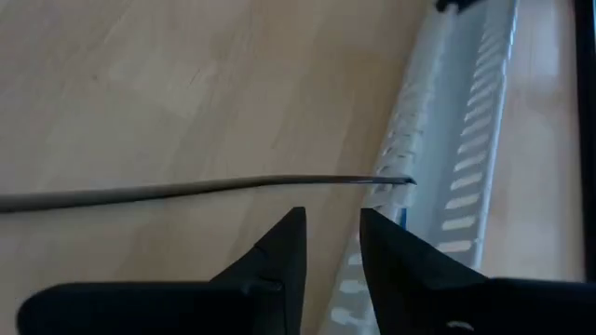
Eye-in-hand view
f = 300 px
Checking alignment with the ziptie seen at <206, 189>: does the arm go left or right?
Left
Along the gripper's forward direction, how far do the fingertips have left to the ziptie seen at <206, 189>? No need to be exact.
0.05 metres
